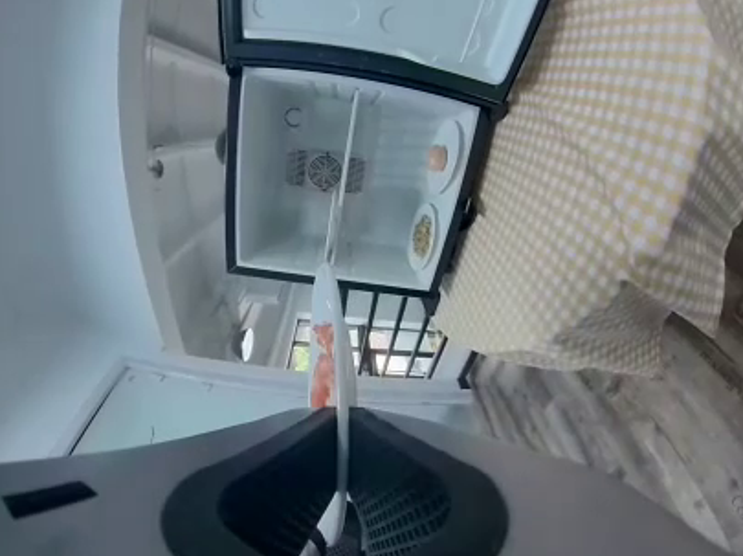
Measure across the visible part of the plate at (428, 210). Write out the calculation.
Actual size ≈ 15.0 cm
Opposite edges: (415, 270), (431, 206)
Size in pixels = sqrt((431 - 415)^2 + (270 - 206)^2) = 66 px
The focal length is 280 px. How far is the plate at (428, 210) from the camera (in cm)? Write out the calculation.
Depth = focal length * actual size / size in pixels = 280 * 15.0 / 66 = 63.6 cm
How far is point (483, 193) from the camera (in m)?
0.491
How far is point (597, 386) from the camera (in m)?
0.863
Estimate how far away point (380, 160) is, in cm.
65.7
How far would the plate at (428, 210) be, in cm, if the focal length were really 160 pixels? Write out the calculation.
Depth = focal length * actual size / size in pixels = 160 * 15.0 / 66 = 36.4 cm
